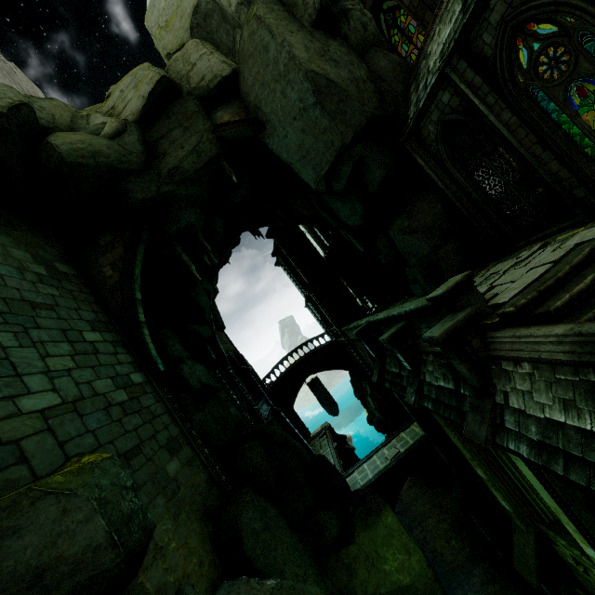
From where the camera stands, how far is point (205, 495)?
9492 millimetres

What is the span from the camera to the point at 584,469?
444 centimetres

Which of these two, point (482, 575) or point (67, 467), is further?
point (482, 575)

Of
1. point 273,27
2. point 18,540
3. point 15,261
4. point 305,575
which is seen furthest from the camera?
point 273,27

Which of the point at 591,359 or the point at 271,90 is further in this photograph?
the point at 271,90

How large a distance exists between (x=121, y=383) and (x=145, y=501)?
11.9 feet

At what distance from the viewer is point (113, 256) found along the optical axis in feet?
39.3

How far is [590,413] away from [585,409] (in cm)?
9

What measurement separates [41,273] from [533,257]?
14.5 m

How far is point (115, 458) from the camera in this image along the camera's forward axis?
16.3ft

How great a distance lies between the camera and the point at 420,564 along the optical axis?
1108 centimetres

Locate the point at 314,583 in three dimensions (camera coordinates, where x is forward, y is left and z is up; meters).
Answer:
(9.72, -0.56, -9.34)

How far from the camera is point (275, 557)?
8836 millimetres

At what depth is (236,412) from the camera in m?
17.2

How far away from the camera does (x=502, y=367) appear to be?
20.4 feet

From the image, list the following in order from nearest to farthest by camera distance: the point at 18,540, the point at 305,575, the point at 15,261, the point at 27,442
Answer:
the point at 18,540, the point at 27,442, the point at 15,261, the point at 305,575

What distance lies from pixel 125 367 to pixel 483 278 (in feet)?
40.5

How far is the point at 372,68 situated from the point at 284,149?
4444 mm

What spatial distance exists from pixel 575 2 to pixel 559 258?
4845 mm

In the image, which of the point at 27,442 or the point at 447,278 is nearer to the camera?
the point at 27,442

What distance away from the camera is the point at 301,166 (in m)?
12.9

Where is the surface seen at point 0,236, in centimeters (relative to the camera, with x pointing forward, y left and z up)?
(880, 878, 180)

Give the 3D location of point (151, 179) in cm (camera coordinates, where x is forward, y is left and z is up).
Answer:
(1198, 589, 473)
